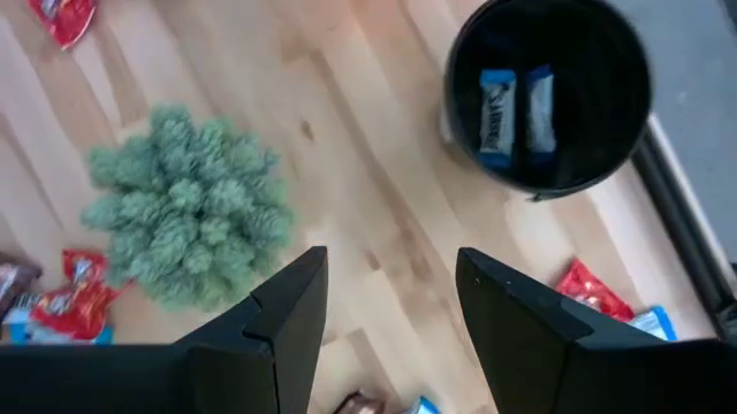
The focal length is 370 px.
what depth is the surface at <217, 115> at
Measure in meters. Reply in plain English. 0.370 m from the camera.
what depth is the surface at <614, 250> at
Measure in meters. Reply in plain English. 0.375 m from the camera.
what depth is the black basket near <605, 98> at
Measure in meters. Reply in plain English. 0.298 m from the camera.
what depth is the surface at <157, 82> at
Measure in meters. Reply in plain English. 0.369 m from the camera.
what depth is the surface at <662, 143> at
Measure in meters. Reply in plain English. 0.365 m from the camera.
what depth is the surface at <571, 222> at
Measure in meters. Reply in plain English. 0.375 m from the camera.
